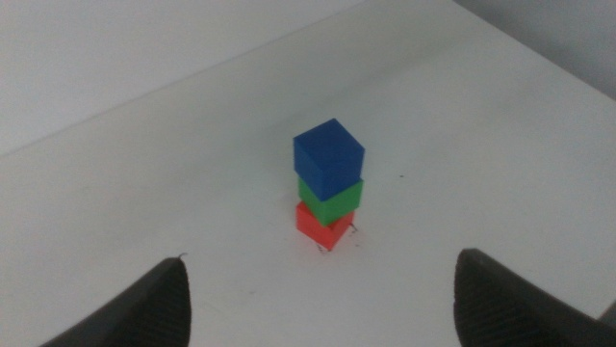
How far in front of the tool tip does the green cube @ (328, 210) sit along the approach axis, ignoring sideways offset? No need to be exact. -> Looks like 12 inches.
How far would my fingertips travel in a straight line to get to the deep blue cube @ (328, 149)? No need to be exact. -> 12 inches from the fingertips.
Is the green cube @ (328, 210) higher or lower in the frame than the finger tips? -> In the frame, the green cube @ (328, 210) appears higher than the finger tips.
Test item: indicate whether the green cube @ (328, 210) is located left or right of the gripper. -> It's right for the green cube @ (328, 210).
